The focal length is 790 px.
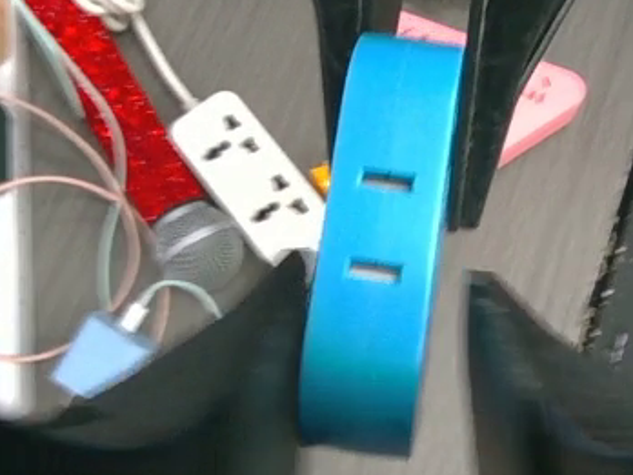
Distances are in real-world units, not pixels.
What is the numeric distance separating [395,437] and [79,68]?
443mm

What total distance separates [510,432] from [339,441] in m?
0.032

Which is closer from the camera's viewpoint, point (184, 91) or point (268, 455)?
point (268, 455)

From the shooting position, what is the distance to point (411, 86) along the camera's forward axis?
0.368 ft

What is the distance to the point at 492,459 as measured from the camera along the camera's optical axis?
0.344 ft

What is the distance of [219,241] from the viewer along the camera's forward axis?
0.468m

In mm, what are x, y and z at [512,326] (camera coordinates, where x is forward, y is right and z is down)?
(104, 26, 12)

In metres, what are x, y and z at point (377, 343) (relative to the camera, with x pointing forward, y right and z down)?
(0.107, 0.009, 0.014)

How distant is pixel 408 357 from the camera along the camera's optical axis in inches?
4.20

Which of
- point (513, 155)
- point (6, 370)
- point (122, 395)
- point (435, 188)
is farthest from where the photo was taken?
point (513, 155)

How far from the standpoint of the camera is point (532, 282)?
1.657 ft

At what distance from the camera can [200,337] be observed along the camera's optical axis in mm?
102

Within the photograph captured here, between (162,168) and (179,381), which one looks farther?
(162,168)

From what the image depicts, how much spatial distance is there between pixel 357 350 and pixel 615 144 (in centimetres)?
46.7

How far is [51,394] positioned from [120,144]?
15.4 cm

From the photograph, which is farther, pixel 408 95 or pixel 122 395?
pixel 408 95

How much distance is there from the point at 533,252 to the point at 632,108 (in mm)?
128

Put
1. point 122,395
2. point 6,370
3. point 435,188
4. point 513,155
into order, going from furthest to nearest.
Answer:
1. point 513,155
2. point 6,370
3. point 435,188
4. point 122,395

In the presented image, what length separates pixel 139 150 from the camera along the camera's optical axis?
490 mm

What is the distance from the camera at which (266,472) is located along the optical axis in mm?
99

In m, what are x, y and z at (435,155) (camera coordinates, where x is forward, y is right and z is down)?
(0.110, 0.017, -0.012)

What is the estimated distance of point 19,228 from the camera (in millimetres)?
490

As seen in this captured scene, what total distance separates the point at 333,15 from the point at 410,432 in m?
0.066
